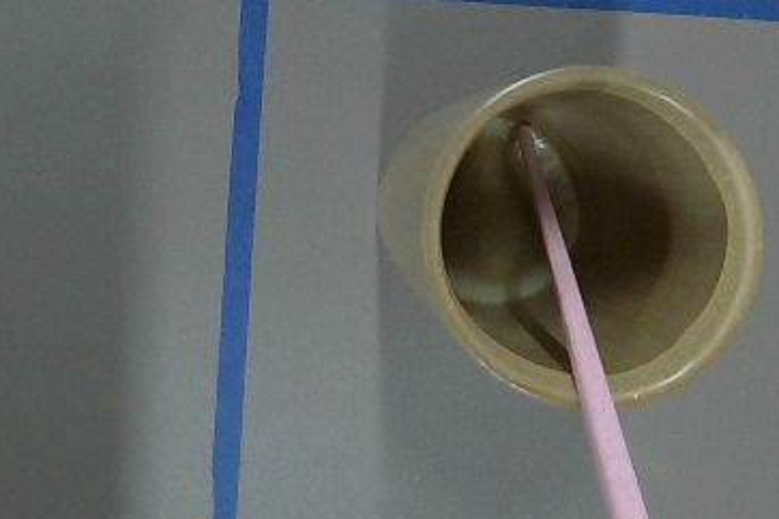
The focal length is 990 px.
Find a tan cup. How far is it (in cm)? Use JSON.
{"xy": [651, 181], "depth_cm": 28.3}
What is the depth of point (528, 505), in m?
0.362
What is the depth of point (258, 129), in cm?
36.0
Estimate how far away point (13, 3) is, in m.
0.356
